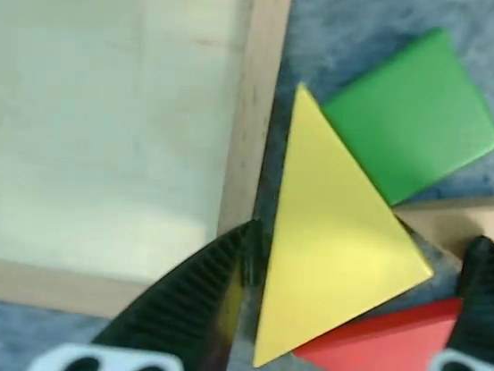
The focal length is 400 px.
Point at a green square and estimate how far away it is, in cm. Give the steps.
Location: (409, 116)
Endpoints: (353, 156), (472, 84)
Size in pixels = sqrt((472 - 353)**2 + (156 - 84)**2) = 139 px
True size ~ 3.4 cm
Distance = focal length * true size / size in pixels = 400 * 3.4 / 139 = 9.8 cm
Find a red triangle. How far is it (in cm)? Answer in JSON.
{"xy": [382, 345], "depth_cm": 12.8}
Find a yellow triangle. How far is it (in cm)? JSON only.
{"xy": [333, 231], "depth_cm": 11.5}
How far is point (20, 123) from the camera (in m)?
0.116
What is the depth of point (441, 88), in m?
0.101
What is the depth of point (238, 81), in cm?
11.1
